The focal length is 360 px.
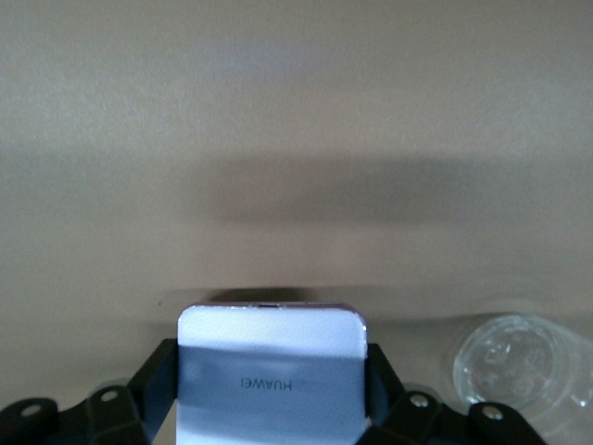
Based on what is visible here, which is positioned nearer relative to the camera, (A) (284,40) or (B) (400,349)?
(A) (284,40)

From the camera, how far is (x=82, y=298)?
161 millimetres

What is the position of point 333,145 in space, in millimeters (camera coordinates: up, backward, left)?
(34, -155, -15)

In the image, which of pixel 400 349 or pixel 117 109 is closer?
pixel 117 109

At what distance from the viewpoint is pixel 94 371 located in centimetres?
16.8

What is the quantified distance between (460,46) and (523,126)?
0.046 meters

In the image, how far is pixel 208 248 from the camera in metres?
0.161

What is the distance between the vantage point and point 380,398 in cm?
11.9

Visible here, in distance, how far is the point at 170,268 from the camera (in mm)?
161

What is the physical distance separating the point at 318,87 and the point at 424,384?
15.3 cm

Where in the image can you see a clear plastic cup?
(523, 366)

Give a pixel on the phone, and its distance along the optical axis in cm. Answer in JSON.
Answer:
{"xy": [269, 338], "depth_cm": 13.5}

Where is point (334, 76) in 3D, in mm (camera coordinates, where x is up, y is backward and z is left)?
(62, -150, -15)

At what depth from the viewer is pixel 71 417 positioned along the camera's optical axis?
0.106 metres

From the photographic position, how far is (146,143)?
5.91 inches

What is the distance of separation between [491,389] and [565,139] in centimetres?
12.8

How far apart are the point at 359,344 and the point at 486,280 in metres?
0.081

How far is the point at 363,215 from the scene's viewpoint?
16.2cm
